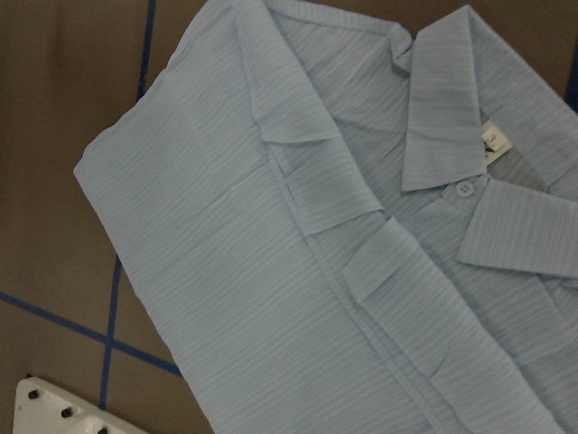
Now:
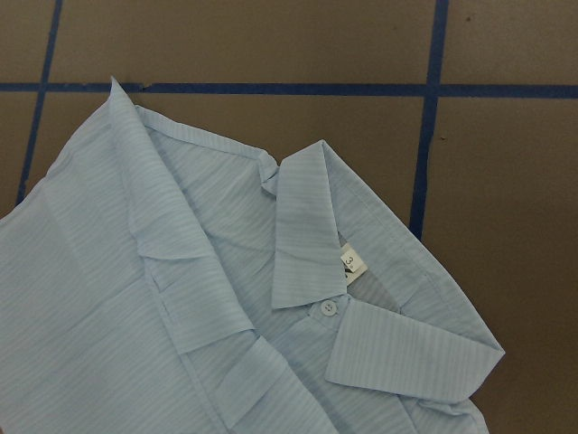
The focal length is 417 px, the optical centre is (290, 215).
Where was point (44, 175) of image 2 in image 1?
[166, 66]
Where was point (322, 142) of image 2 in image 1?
[467, 7]
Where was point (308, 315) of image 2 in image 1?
[441, 196]
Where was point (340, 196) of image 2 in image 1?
[483, 69]
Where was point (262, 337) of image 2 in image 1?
[392, 218]
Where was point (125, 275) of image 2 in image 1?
[249, 161]
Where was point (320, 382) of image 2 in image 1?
[451, 263]
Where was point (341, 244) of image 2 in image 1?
[483, 121]
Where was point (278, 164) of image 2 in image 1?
[413, 37]
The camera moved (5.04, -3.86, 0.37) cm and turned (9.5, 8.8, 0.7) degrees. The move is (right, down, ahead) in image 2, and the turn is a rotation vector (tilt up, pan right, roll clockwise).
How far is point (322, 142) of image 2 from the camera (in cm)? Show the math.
Match in image 1: (467, 7)
Lens distortion: small
Corrected for the turn = (467, 7) rotated by (-9.5, -8.8, -0.7) degrees = (385, 94)
Parallax in x = 385 - 322 = 63 px
Pixels from centre = 385 - 290 = 95 px
Depth = (focal length · move right - pixels from centre · move ahead) / parallax = (417 · 5.04 - 95 · 0.37) / 63 = (2101.68 - 35.15) / 63 = 2066.53 / 63 = 32.8 cm
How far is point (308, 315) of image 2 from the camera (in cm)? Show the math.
Match in image 1: (441, 196)
Lens distortion: small
Corrected for the turn = (441, 196) rotated by (-9.5, -8.8, -0.7) degrees = (373, 263)
Parallax in x = 373 - 308 = 65 px
Pixels from centre = 373 - 290 = 83 px
Depth = (focal length · move right - pixels from centre · move ahead) / parallax = (417 · 5.04 - 83 · 0.37) / 65 = (2101.68 - 30.71) / 65 = 2070.97 / 65 = 31.9 cm
